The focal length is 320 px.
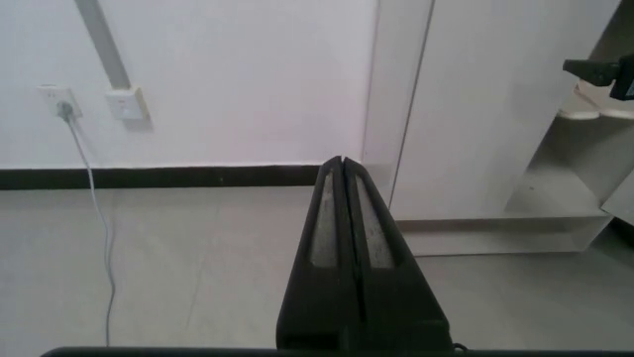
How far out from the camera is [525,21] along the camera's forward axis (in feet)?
1.198

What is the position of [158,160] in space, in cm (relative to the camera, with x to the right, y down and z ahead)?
(-36.5, -4.9, 74.5)

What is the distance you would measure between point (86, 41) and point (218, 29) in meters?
0.240

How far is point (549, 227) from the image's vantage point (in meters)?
0.706

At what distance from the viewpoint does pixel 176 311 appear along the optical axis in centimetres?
58.4

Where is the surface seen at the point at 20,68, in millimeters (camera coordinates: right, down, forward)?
(-558, -211, 598)

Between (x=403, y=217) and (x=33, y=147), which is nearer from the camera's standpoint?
(x=403, y=217)

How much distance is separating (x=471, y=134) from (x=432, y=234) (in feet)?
0.928

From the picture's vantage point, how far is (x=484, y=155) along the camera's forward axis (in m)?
0.492

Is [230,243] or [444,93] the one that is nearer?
[444,93]

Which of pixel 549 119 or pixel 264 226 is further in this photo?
pixel 264 226

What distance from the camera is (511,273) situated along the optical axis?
2.153ft

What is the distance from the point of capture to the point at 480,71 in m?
0.402

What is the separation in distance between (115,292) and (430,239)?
634 mm

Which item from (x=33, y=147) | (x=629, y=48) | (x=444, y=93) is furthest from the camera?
(x=33, y=147)

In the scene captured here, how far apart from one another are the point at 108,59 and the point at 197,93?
16.3 centimetres

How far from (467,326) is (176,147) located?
696mm

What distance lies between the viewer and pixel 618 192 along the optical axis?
1.841 feet

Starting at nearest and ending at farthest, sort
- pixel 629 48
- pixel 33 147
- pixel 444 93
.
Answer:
pixel 444 93
pixel 629 48
pixel 33 147

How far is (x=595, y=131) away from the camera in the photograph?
0.619m

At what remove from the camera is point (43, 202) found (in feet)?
2.448

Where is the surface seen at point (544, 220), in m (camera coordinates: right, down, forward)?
(0.509, 0.088, 0.708)

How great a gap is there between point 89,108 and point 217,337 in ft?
1.720
